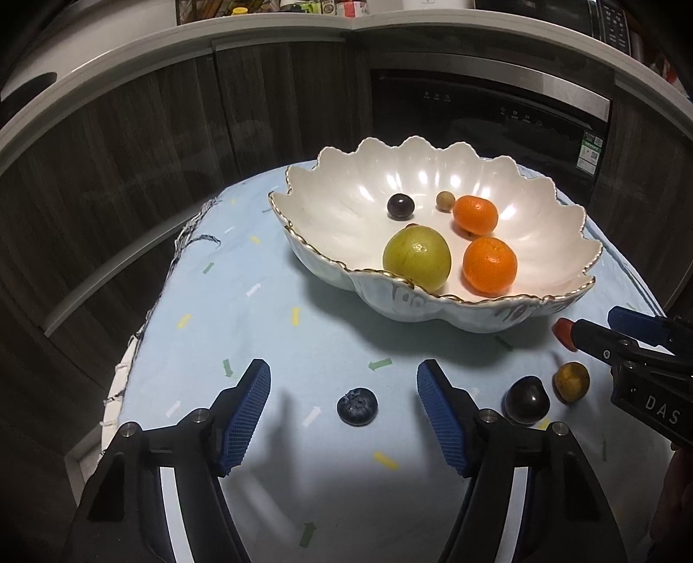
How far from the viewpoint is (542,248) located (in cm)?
19.8

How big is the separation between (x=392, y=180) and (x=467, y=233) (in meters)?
0.111

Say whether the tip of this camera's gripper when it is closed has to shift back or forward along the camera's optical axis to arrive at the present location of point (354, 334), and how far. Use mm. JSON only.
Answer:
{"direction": "forward", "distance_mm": 49}

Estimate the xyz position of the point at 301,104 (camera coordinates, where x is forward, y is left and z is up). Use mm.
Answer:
(503, 95, 449)

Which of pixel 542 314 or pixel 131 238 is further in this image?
pixel 131 238

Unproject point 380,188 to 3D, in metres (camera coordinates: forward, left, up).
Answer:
(0.287, -0.045, 0.124)

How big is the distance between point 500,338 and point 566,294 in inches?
2.58

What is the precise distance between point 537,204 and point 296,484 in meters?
0.321

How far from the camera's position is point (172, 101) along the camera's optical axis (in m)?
0.309

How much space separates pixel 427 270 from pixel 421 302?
50mm

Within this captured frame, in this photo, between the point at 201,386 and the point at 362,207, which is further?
the point at 362,207

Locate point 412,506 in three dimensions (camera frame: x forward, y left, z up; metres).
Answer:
(0.099, -0.036, -0.106)

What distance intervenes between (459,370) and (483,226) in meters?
0.140

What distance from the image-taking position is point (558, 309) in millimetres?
121

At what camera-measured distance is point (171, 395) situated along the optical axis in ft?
0.483

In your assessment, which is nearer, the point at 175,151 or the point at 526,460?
the point at 526,460

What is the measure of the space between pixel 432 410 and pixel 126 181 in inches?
21.77

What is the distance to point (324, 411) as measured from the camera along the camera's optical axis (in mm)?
143

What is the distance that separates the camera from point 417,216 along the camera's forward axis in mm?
264

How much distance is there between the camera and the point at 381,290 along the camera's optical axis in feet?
0.401

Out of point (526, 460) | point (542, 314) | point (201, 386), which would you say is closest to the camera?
point (526, 460)

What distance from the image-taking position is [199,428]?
0.061 m

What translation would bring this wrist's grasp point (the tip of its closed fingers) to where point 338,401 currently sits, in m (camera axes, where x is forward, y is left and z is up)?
(0.016, 0.002, -0.027)

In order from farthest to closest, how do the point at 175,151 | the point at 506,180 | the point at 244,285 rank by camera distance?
the point at 175,151 > the point at 506,180 > the point at 244,285

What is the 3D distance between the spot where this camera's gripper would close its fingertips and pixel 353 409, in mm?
26

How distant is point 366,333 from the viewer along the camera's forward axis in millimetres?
179

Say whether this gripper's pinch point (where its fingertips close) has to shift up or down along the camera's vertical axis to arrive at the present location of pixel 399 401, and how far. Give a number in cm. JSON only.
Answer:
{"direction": "down", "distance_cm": 2.6}
